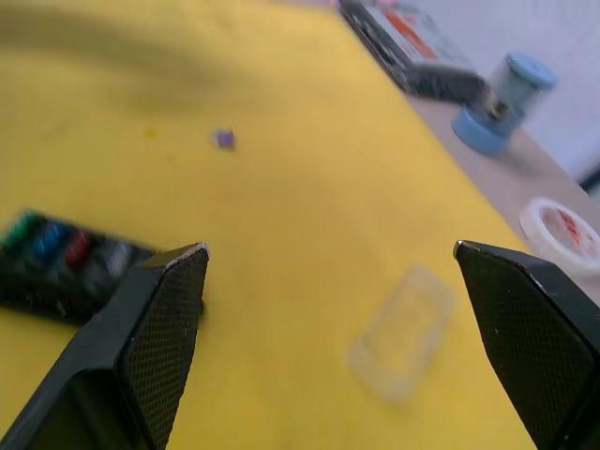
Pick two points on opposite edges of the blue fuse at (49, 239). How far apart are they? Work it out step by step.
Actual size ~ 2.0 cm
Edge pixels: (37, 259), (60, 223)
Size in the image = sqrt((60 - 37)**2 + (259 - 223)**2) = 43 px
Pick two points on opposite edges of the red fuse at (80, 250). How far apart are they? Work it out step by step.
Actual size ~ 1.1 cm
Edge pixels: (68, 245), (89, 255)
Size in the image = sqrt((89 - 68)**2 + (255 - 245)**2) = 23 px
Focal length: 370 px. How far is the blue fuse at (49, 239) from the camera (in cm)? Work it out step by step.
Depth = focal length * actual size / size in the image = 370 * 2.0 / 43 = 17.2 cm
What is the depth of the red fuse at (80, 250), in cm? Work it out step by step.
Depth = focal length * actual size / size in the image = 370 * 1.1 / 23 = 17.7 cm
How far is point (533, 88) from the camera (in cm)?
44.4
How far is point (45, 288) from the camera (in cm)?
15.8
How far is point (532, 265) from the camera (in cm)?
7.4
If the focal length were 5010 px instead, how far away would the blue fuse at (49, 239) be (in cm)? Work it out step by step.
Depth = focal length * actual size / size in the image = 5010 * 2.0 / 43 = 233.0 cm
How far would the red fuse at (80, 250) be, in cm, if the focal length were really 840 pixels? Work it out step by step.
Depth = focal length * actual size / size in the image = 840 * 1.1 / 23 = 40.2 cm
